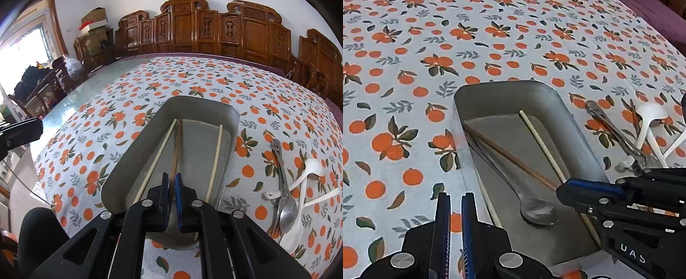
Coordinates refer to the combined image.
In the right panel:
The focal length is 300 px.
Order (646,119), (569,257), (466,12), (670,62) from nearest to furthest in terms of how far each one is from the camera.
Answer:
(569,257) < (646,119) < (466,12) < (670,62)

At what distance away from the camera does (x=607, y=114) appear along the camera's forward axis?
42.3 centimetres

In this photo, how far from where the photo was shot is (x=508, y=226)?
274 mm

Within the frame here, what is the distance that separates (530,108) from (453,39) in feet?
0.689

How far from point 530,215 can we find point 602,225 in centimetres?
11.1

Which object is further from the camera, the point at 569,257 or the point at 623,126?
the point at 623,126

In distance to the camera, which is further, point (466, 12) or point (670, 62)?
point (670, 62)

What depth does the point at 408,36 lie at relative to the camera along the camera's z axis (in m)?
0.466

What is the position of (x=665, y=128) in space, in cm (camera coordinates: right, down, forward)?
(24.5, -1.5, 43.4)

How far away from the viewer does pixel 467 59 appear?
44.7cm

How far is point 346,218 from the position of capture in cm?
24.0

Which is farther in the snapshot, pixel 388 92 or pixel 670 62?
pixel 670 62

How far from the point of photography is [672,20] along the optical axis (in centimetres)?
115.2

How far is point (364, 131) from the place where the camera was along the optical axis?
0.313 metres

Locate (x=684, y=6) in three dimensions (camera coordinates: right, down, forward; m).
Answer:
(0.953, -0.676, 1.295)

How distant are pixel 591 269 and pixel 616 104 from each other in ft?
0.874

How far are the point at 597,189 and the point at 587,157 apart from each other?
0.077 meters

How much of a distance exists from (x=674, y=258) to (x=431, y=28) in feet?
1.668

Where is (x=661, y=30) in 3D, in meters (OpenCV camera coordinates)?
(0.620, -0.424, 1.053)

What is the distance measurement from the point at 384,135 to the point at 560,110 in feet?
0.666

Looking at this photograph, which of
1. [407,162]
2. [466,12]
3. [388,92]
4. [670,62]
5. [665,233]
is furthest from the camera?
[670,62]

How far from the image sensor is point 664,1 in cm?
141.9

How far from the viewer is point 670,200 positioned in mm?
195
